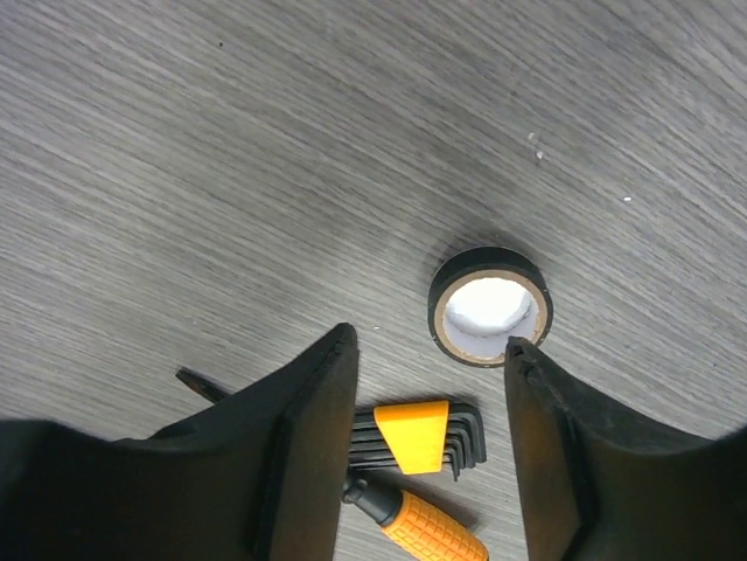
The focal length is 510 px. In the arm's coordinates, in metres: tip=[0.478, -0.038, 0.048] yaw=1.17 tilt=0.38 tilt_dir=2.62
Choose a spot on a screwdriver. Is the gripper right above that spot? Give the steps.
Screwdriver: pixel (420, 528)
Spot straight below the gripper: (427, 310)
Offset right in the image ≈ -0.004 m
Offset up in the image ≈ -0.114 m
Image right, in the arm's axes = (cos(yaw), sin(yaw)) = (cos(1.17), sin(1.17)) = (0.390, 0.921)
Image up, in the arm's axes = (-sin(yaw), cos(yaw)) = (-0.921, 0.390)
Move = offset right × image right + offset up × image up = -0.004 × (0.390, 0.921) + (-0.114) × (-0.921, 0.390) = (0.103, -0.048) m
Target = tip + move = (0.478, -0.038) + (0.103, -0.048) = (0.581, -0.086) m
Length of the move = √(0.103² + (-0.048)²) = 0.114 m
Lined up (within 0.02 m)? 0.114 ≥ 0.02, so no
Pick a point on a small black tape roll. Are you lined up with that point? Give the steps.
Small black tape roll: pixel (469, 341)
Spot straight below the gripper: (427, 310)
Offset right in the image ≈ 0.015 m
Offset up in the image ≈ -0.015 m
Image right, in the arm's axes = (cos(yaw), sin(yaw)) = (cos(1.17), sin(1.17)) = (0.390, 0.921)
Image up, in the arm's axes = (-sin(yaw), cos(yaw)) = (-0.921, 0.390)
Move = offset right × image right + offset up × image up = 0.015 × (0.390, 0.921) + (-0.015) × (-0.921, 0.390) = (0.020, 0.008) m
Target = tip + move = (0.478, -0.038) + (0.020, 0.008) = (0.498, -0.030) m
Length of the move = √(0.020² + 0.008²) = 0.022 m
Lined up (within 0.02 m)? 0.022 ≥ 0.02, so no
